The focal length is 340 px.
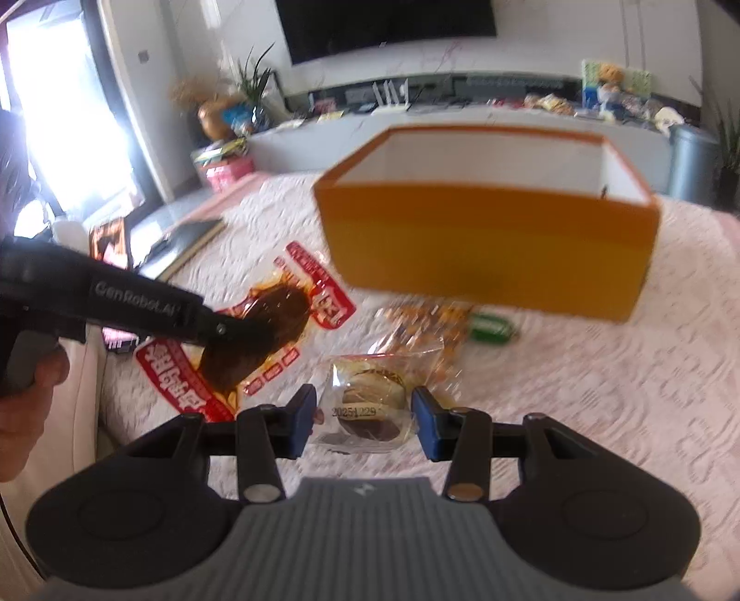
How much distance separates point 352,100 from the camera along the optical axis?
6.014 ft

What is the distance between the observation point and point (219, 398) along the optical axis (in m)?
0.175

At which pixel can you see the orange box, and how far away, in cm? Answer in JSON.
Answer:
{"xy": [486, 241], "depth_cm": 26.1}

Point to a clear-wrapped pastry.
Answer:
(370, 402)

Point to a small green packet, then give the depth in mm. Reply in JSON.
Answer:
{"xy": [492, 326], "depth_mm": 262}

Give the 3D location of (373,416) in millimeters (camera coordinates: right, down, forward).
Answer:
(3, 41, 131)

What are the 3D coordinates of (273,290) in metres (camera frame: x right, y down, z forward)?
(-0.054, -0.012, 0.197)

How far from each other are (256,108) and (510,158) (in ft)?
6.880

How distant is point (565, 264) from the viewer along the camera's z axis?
0.243m

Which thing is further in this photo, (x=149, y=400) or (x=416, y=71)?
(x=416, y=71)

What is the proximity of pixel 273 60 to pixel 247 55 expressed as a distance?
8.40 inches

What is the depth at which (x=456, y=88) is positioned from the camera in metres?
1.588

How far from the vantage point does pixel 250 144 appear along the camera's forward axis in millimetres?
2017

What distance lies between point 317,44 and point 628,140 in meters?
1.731

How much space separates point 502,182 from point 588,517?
0.451 metres

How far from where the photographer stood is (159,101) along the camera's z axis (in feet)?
6.509

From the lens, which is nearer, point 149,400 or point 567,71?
point 149,400

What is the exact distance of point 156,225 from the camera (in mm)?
2085

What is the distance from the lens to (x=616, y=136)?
1.147 m

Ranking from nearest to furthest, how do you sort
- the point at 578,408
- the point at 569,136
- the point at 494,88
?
the point at 578,408, the point at 569,136, the point at 494,88
